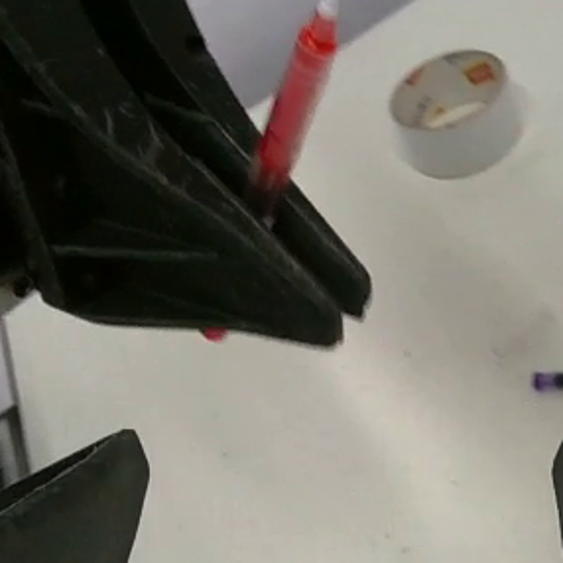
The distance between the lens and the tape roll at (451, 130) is 51.1 centimeters.
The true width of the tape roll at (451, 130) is 8.3 centimeters.
